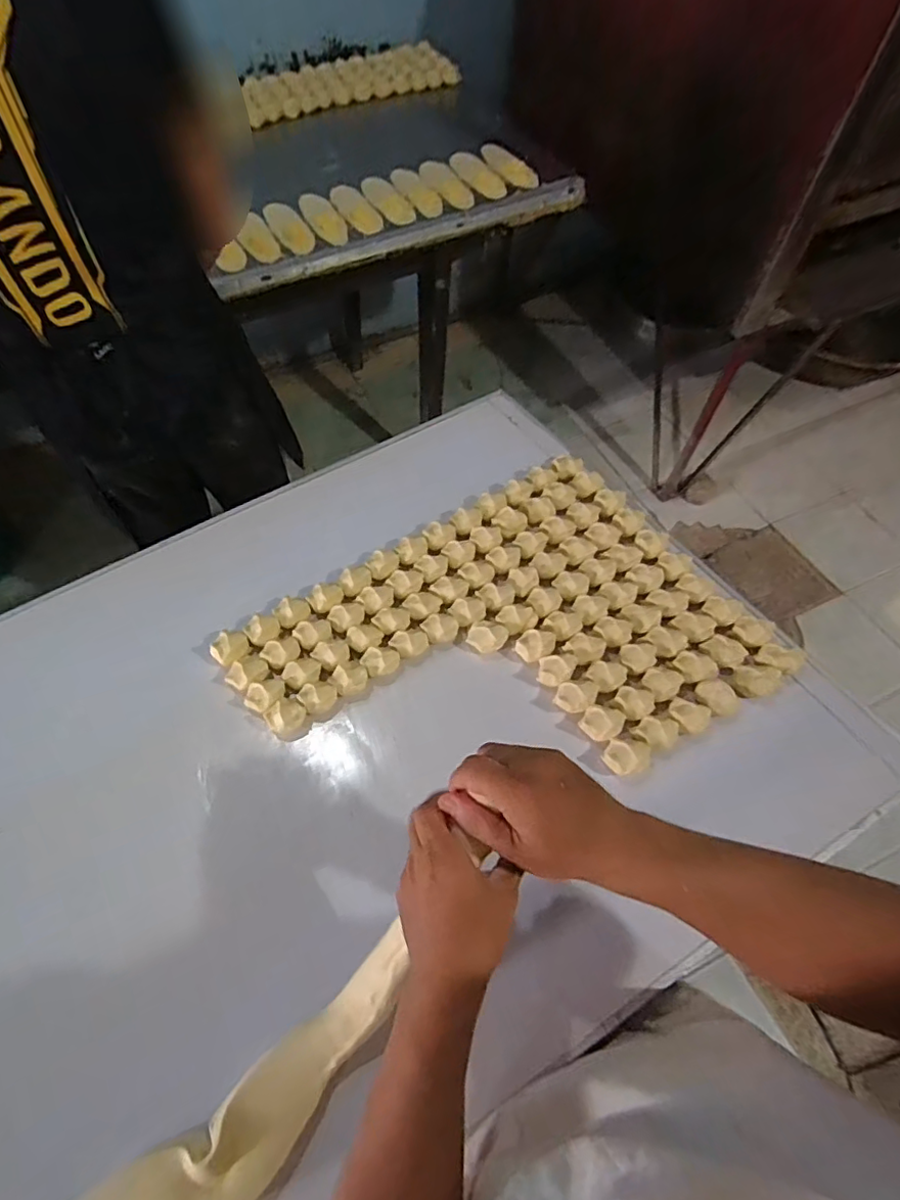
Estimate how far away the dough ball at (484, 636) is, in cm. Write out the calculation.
Edge pixels: (465, 638), (509, 638)
True size: about 5.4 cm
Apparent size = 509 - 465 = 44 px
Focal length: about 580 px
Depth = focal length * true size / apparent size = 580 * 5.4 / 44 = 71.2 cm
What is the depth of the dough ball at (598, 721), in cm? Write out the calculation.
Edge pixels: (577, 722), (625, 722)
True size: about 5.4 cm
Apparent size = 625 - 577 = 48 px
Depth = focal length * true size / apparent size = 580 * 5.4 / 48 = 65.2 cm
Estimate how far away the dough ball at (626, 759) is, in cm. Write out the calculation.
Edge pixels: (601, 756), (651, 756)
True size: about 5.5 cm
Apparent size = 651 - 601 = 50 px
Depth = focal length * true size / apparent size = 580 * 5.5 / 50 = 63.8 cm
